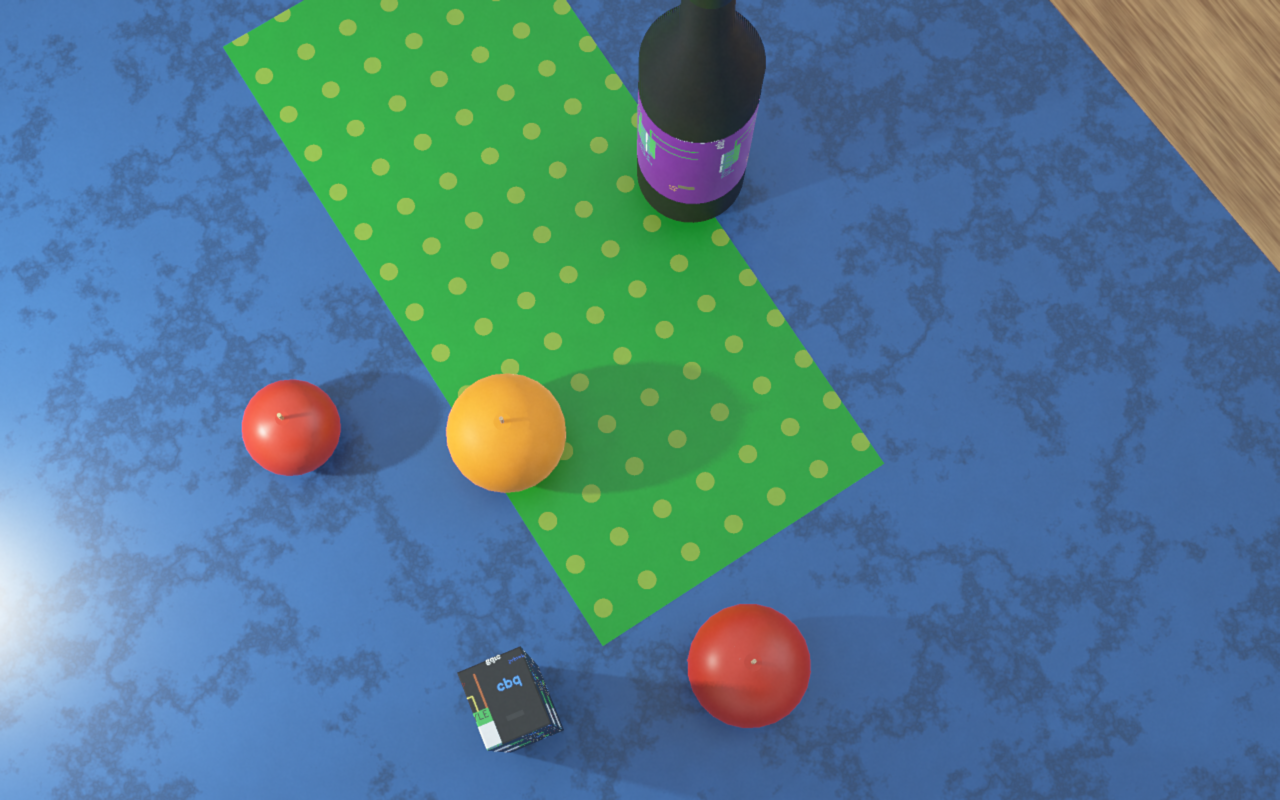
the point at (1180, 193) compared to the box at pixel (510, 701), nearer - the box at pixel (510, 701)
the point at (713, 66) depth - 0.924 meters
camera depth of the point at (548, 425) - 1.044 meters
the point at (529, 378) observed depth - 1.070 meters
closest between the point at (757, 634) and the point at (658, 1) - the point at (757, 634)
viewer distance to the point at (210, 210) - 1.139 meters
